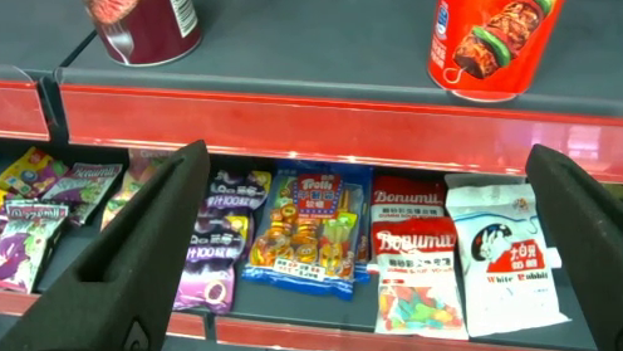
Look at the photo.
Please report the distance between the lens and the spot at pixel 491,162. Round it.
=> 24 centimetres.
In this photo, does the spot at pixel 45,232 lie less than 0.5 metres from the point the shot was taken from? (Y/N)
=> N.
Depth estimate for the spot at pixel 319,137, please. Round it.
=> 26 centimetres.
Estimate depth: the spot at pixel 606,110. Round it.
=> 23 centimetres.
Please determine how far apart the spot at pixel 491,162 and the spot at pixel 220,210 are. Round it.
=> 51 centimetres.
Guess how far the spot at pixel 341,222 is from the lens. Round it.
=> 62 centimetres.
